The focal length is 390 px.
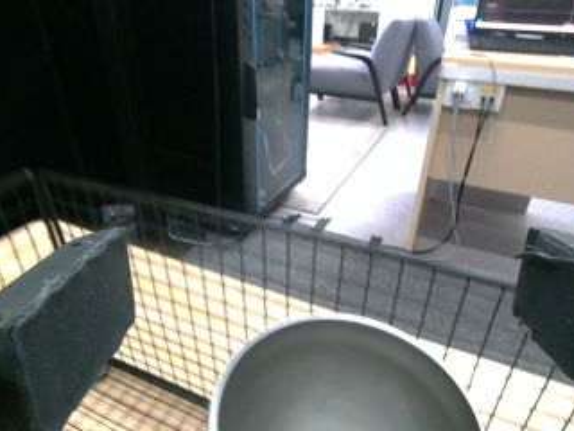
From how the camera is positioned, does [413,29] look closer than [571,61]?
No

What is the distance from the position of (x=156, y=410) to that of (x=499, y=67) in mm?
1283

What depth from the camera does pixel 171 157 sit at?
4.563 ft

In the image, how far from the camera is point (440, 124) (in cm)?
129.8

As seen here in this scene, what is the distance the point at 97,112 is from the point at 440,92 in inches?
44.37

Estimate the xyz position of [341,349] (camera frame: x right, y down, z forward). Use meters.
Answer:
(0.022, 0.053, 0.155)

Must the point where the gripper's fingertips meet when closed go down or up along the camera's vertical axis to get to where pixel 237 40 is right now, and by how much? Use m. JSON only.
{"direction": "up", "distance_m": 0.529}

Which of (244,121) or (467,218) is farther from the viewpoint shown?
(467,218)

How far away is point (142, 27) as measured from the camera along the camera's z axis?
120.7 centimetres

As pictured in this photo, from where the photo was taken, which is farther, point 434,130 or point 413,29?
point 413,29

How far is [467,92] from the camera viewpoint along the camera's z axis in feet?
3.962

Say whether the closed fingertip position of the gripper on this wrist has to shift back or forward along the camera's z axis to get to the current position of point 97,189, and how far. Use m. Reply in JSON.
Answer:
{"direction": "forward", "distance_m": 0.107}

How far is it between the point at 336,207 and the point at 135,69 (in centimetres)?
102.9

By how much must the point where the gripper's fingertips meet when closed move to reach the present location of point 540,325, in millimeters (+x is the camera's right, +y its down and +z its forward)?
(43, 17, -32)

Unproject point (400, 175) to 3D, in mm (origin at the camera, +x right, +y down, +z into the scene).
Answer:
(644, -228, 2197)

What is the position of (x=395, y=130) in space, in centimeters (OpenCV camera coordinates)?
(81.8, -64.2, 292.9)

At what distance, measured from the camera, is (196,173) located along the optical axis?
1377 millimetres

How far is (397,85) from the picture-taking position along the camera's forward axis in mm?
3331

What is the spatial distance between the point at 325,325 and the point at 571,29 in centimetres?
171.4

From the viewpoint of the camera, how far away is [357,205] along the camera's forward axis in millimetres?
1866

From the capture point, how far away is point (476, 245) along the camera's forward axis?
1.585m

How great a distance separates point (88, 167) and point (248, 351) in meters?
1.366

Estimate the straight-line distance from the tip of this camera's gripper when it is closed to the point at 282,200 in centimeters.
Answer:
179.8

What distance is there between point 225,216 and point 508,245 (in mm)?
1687

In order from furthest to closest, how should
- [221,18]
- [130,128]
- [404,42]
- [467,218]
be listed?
[404,42] → [467,218] → [130,128] → [221,18]

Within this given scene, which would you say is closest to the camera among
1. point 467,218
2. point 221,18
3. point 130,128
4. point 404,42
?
point 221,18

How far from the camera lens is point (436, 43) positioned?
3131 mm
